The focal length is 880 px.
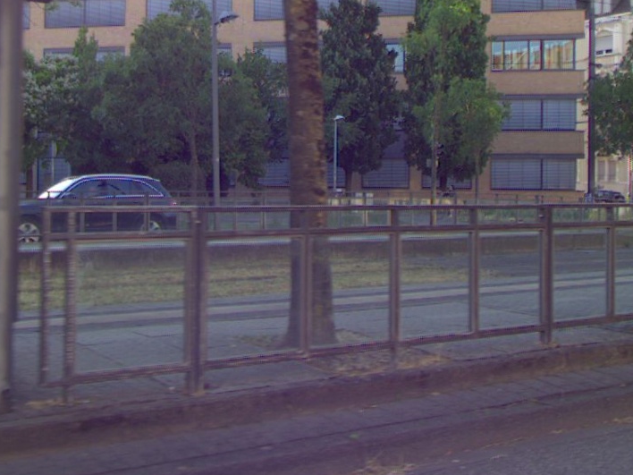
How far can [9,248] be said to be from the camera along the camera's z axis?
13.9 ft

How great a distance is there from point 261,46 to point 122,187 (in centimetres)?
3871

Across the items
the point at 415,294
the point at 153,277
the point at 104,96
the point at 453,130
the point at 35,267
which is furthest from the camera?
the point at 453,130

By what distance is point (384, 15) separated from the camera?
2196 inches

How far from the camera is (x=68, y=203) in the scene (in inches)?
168

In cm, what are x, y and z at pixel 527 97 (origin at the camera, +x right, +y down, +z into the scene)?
(1277, -828, 5497)

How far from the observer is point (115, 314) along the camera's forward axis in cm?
685

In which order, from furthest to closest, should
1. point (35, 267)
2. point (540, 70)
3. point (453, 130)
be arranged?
point (540, 70)
point (453, 130)
point (35, 267)

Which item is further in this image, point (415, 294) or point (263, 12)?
point (263, 12)

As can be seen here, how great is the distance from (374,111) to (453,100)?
27.3 ft

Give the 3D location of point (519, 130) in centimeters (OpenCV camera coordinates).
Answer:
(1231, -639, 5508)

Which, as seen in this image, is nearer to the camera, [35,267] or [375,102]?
[35,267]

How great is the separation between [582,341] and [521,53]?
5079cm

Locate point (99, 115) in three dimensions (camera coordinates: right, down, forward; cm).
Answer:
(-780, -417, 3079)

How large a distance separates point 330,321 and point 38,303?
8.10ft

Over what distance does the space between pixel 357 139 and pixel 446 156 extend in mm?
4702

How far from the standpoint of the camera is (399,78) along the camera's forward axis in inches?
2199

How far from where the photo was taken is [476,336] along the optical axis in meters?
6.56

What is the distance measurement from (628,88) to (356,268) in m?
34.0

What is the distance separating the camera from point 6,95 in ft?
13.6

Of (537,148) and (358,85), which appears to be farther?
(537,148)

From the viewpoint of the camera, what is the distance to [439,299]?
842cm

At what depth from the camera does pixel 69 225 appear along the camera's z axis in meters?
4.37
